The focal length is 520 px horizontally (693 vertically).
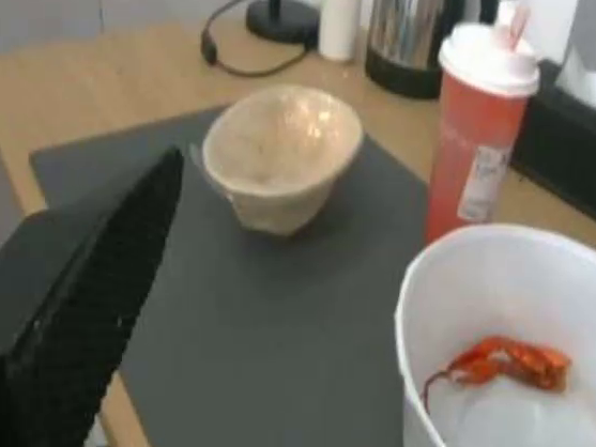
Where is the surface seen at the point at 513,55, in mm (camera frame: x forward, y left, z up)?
(407, -177, 104)

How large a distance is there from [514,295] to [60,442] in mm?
419

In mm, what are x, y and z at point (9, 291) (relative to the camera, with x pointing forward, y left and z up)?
(84, 43, -7)

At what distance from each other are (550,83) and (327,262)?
40.2cm

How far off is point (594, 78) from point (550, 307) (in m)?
0.372

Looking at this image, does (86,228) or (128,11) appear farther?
(128,11)

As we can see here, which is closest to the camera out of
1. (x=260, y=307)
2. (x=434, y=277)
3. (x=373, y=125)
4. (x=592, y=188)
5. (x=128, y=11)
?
(x=434, y=277)

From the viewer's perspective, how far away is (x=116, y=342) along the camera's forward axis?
9.9cm

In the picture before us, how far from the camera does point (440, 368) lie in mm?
440

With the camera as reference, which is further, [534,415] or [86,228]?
[534,415]

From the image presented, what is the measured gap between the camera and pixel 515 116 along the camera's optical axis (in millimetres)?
426

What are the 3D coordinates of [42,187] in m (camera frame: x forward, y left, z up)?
(0.579, 0.268, 0.030)

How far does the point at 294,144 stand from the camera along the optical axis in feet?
2.045

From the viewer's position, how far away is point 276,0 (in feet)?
3.193

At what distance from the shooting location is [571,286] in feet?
1.393

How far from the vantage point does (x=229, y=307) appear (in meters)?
0.481

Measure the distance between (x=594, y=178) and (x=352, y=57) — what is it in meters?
0.442

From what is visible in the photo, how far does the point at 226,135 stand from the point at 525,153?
413 millimetres

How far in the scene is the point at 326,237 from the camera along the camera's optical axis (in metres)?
0.564

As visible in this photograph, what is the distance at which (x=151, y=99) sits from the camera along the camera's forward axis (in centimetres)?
74.7

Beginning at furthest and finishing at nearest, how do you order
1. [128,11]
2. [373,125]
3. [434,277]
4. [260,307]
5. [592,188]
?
[128,11]
[373,125]
[592,188]
[260,307]
[434,277]

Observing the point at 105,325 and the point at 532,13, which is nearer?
the point at 105,325

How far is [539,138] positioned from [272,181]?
1.202ft
